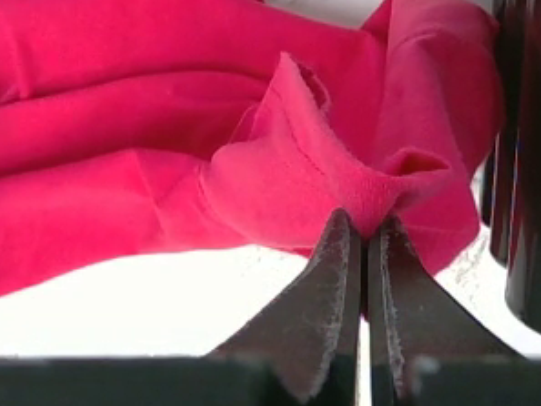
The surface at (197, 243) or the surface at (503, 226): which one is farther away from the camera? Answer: the surface at (197, 243)
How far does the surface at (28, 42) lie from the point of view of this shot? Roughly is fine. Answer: approx. 15 inches
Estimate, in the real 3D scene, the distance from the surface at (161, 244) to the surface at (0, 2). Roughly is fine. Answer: approx. 6 inches
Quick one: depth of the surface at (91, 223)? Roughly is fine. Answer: approx. 16 inches
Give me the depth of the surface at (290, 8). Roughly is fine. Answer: approx. 15 inches
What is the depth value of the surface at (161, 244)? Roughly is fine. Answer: approx. 16 inches
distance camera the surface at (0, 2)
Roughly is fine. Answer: approx. 15 inches
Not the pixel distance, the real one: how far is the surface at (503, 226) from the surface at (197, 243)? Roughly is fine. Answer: approx. 7 inches
